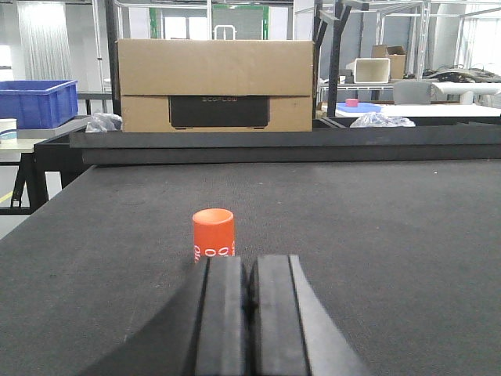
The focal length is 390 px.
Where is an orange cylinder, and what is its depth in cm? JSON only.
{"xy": [214, 234], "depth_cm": 40.6}
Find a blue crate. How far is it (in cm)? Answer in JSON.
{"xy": [36, 101], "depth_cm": 132.8}
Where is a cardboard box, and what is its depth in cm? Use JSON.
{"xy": [215, 87], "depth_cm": 88.5}
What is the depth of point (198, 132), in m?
0.89
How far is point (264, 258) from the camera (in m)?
0.10
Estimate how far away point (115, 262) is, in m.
0.47
